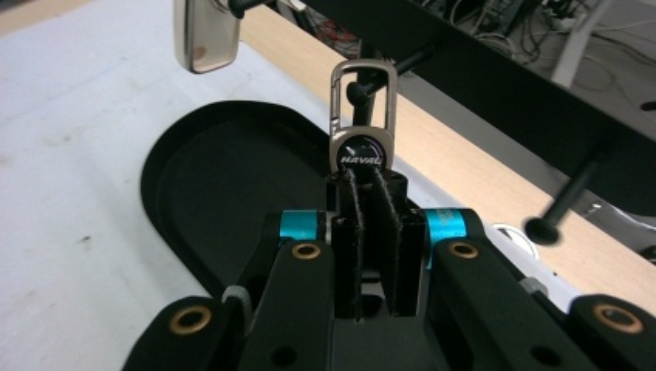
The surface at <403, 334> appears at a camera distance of 24 centimeters.
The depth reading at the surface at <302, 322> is 5 centimeters.
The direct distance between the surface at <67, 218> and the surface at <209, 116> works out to 15 centimeters.
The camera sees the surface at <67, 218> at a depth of 28 centimeters.
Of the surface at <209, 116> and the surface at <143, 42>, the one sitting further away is the surface at <143, 42>.
